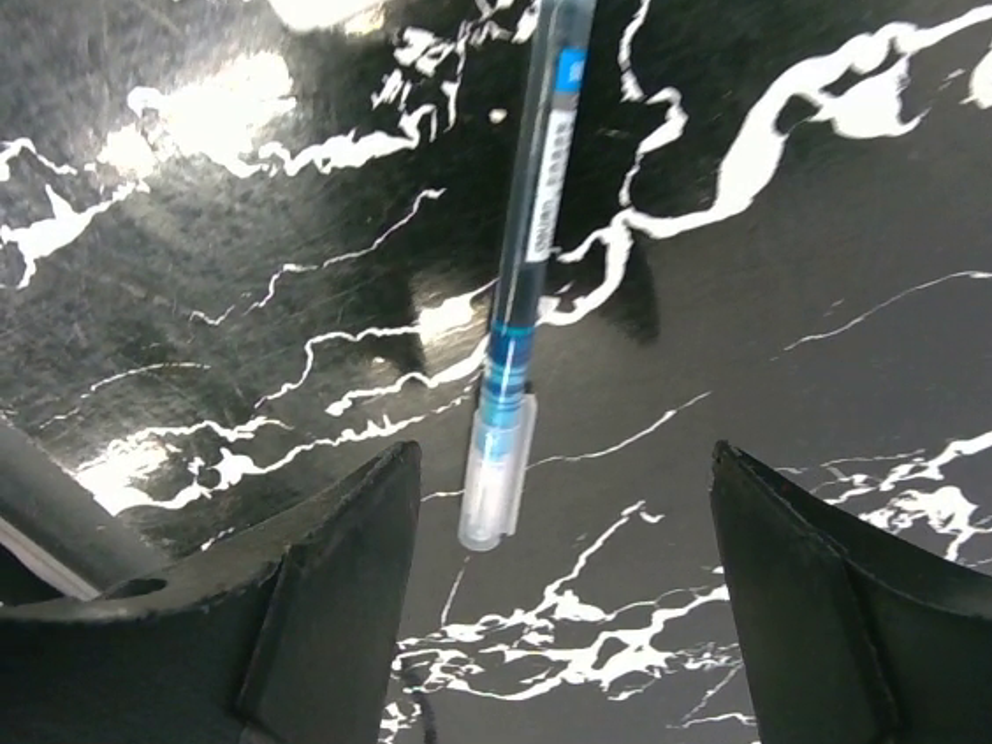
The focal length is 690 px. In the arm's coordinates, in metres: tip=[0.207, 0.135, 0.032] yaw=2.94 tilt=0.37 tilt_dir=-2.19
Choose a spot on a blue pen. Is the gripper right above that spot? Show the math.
Blue pen: at (528, 240)
Spot straight below the gripper: (546, 396)
Offset right in the image ≈ -0.004 m
Offset up in the image ≈ 0.043 m
Image right, in the arm's axes = (cos(yaw), sin(yaw)) = (cos(2.94), sin(2.94)) = (-0.980, 0.200)
Image up, in the arm's axes = (-sin(yaw), cos(yaw)) = (-0.200, -0.980)
Move = offset right × image right + offset up × image up = -0.004 × (-0.980, 0.200) + 0.043 × (-0.200, -0.980) = (-0.005, -0.043) m
Goal = tip + move = (0.207, 0.135) + (-0.005, -0.043) = (0.202, 0.092) m
Distance to move = √((-0.005)² + (-0.043)²) = 0.043 m
Lined up (within 0.02 m)? 0.043 ≥ 0.02, so no
